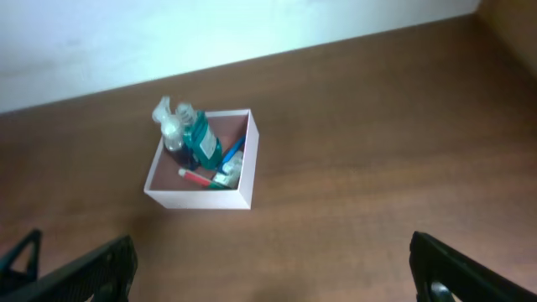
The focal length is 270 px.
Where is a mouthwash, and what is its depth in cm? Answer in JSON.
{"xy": [200, 138], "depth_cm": 54.7}
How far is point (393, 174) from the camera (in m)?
0.55
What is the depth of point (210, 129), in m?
0.58
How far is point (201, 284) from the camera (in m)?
0.50
